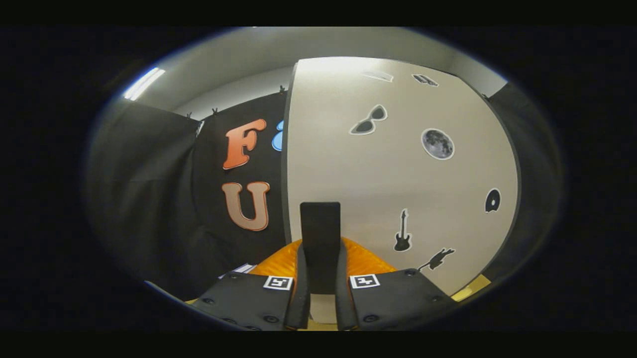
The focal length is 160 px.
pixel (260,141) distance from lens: 29 inches
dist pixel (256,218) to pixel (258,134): 19 inches
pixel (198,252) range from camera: 27 inches
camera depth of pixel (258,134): 30 inches
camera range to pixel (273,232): 27 inches
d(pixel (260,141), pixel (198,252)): 34 inches
